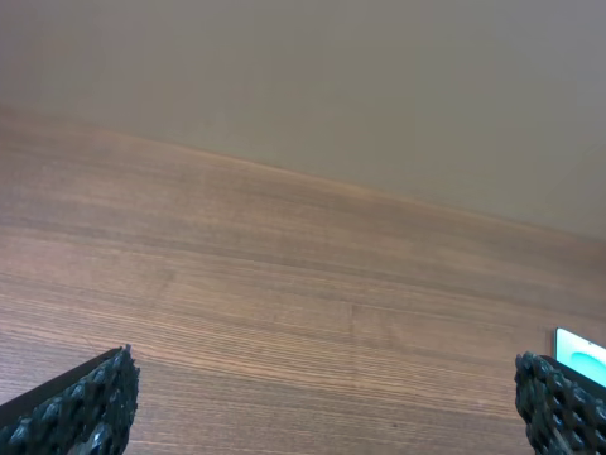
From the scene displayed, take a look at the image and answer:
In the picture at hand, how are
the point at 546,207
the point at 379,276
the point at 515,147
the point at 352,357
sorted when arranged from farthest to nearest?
the point at 546,207 → the point at 515,147 → the point at 379,276 → the point at 352,357

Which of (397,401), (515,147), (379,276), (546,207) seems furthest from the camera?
(546,207)

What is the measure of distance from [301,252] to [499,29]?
38.7 cm

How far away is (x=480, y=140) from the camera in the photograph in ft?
1.919

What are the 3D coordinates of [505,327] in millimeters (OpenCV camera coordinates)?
(208, 103, 402)

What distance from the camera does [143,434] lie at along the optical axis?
9.73 inches

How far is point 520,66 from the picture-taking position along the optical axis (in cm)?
53.0

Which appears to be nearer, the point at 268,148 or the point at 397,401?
the point at 397,401

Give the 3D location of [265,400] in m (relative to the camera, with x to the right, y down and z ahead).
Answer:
(-0.025, 0.118, 0.282)

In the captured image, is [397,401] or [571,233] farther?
[571,233]

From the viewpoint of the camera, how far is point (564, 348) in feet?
1.249

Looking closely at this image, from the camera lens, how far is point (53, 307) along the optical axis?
1.033ft

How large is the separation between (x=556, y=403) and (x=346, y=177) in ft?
1.828

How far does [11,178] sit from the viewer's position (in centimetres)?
44.7

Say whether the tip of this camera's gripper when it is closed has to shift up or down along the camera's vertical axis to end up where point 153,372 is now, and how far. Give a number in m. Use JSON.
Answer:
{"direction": "down", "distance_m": 0.064}

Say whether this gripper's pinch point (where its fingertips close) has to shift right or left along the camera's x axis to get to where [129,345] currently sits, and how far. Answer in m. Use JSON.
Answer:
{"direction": "left", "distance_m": 0.129}

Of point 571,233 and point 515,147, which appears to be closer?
point 515,147

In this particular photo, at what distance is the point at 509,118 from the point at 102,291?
1.810 feet

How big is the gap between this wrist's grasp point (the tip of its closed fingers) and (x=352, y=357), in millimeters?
248

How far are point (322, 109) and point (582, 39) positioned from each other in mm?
357

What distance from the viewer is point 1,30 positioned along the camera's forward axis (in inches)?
21.49

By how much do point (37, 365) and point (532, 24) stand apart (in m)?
0.627

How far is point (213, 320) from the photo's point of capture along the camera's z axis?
0.335 meters

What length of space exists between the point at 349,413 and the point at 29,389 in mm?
201

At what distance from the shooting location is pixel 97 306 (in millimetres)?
324

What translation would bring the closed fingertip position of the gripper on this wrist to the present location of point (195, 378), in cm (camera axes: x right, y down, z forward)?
(-8.0, 6.9, 19.1)

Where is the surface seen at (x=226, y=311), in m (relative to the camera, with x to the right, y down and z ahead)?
(-0.063, 0.070, 0.347)
